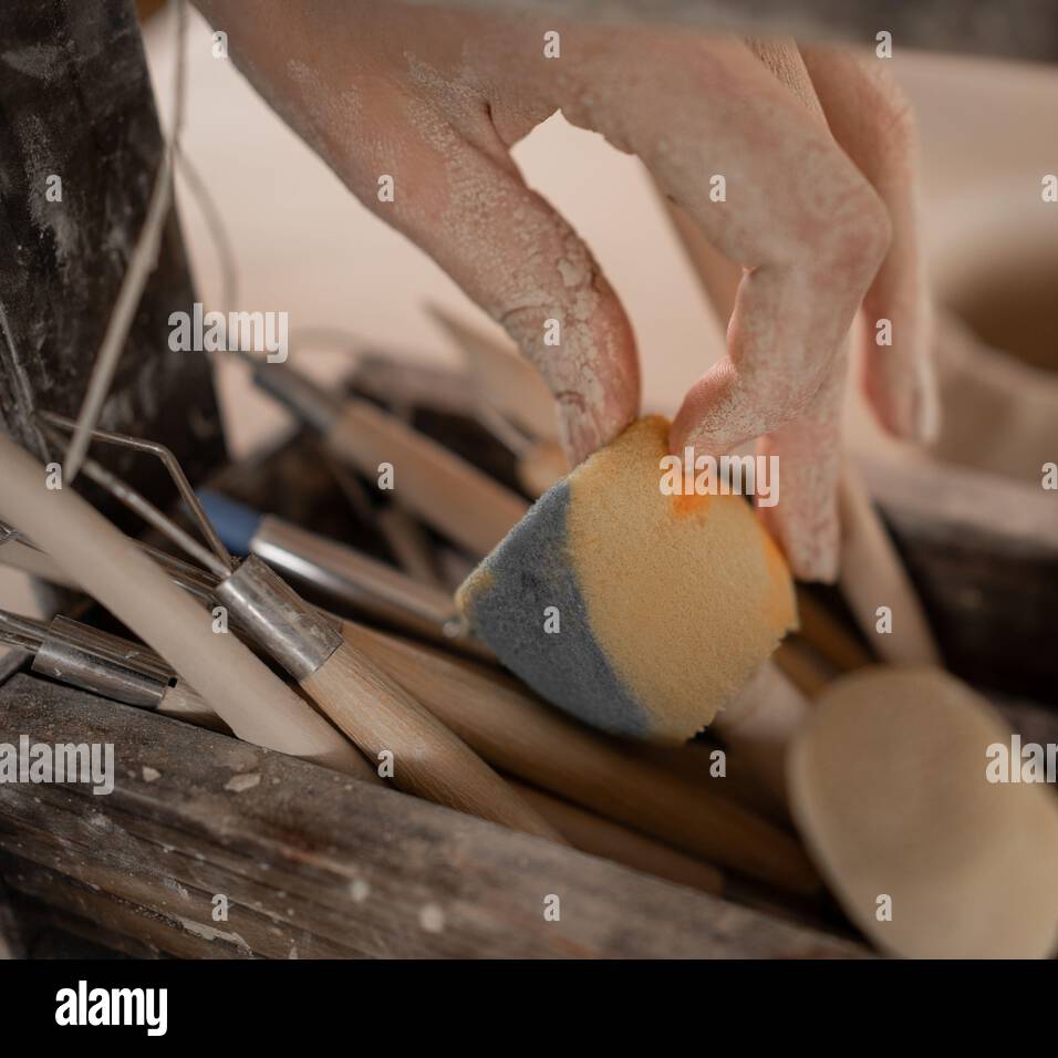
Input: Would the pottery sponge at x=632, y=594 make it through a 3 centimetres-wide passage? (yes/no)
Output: no
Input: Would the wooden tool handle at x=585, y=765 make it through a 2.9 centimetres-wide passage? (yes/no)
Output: yes
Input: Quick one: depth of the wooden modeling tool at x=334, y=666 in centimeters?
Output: 30.7 centimetres, roughly.
